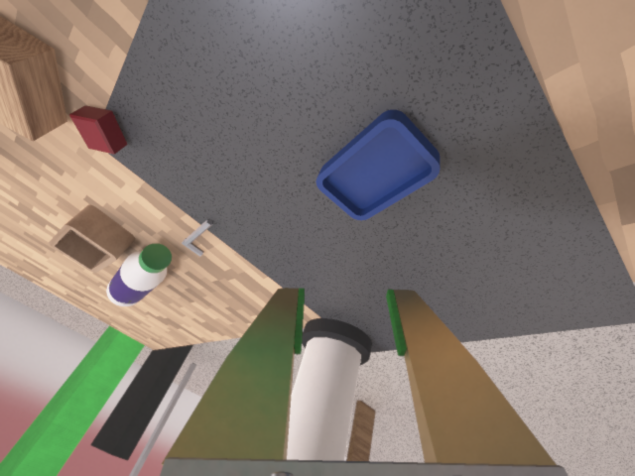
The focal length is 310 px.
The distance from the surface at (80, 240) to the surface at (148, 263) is 0.135m.
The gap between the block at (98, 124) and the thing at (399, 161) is 0.162m.
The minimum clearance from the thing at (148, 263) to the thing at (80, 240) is 0.007m.
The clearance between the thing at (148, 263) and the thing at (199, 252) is 0.022m.
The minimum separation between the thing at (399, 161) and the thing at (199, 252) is 0.129m.
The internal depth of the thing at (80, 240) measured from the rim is 0.026m.
